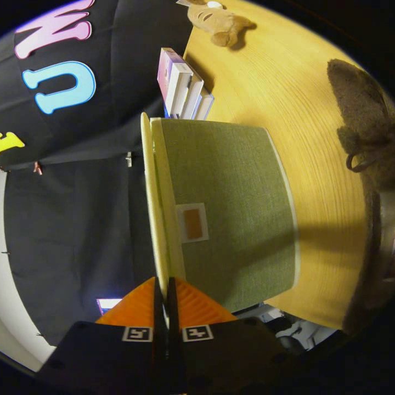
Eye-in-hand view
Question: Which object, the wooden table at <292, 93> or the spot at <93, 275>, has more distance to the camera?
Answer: The spot at <93, 275> sits farther back.

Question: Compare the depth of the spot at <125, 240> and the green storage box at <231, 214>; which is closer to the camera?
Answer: It's the green storage box at <231, 214>.

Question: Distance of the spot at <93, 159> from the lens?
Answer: Depth: 99.9 centimeters.

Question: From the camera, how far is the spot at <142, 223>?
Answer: It's about 99.6 centimeters away.

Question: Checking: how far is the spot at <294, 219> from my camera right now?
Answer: The depth is 21.5 centimeters.

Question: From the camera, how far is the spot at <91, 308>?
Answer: Estimated at 78.4 centimeters.

